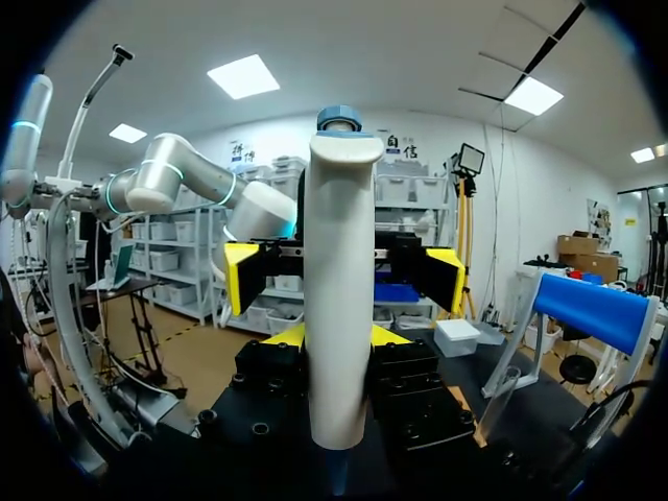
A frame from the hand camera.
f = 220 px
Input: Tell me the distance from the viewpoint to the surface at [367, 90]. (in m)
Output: 1.93
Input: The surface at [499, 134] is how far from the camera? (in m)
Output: 2.09
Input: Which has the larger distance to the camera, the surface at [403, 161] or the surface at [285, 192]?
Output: surface at [403, 161]
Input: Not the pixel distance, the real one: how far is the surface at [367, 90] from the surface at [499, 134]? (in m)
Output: 1.86
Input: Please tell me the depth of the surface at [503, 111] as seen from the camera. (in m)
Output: 1.72
